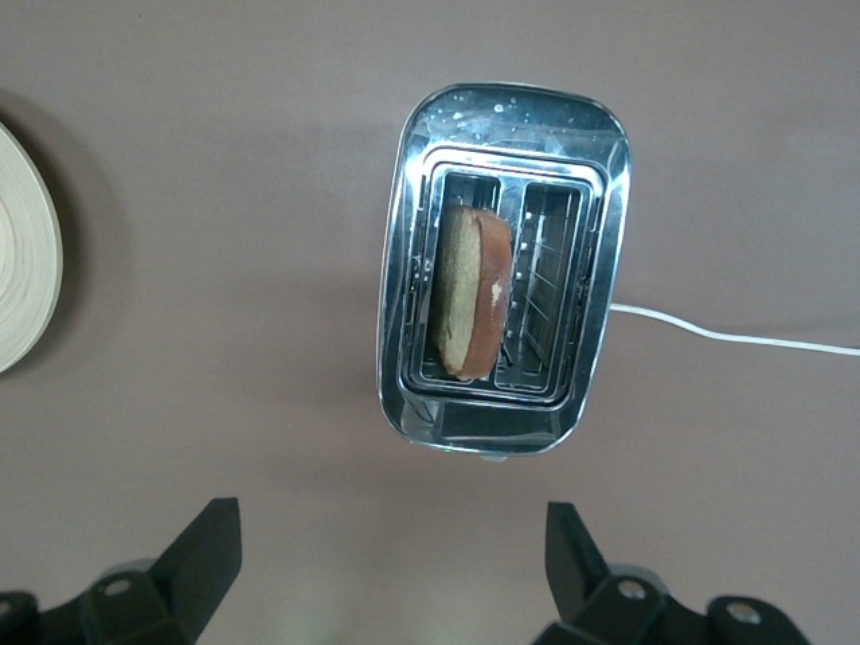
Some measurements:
**how do i move the hand so it points straight at the bread, left/right and up/down
Report lengths in m.**
Right by 0.036 m, up by 0.081 m

**How far should you strafe to line up with the toaster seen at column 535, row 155, in m?**
Right by 0.076 m

**Would you say the end effector should go up or down, in its camera view, to point directly at the toaster?**
Up

**How much reach is still needed along the approach axis to get level with the bread, in m?**
Approximately 0.157 m

**After going 0.09 m forward, am I still short of the toaster?**
Yep

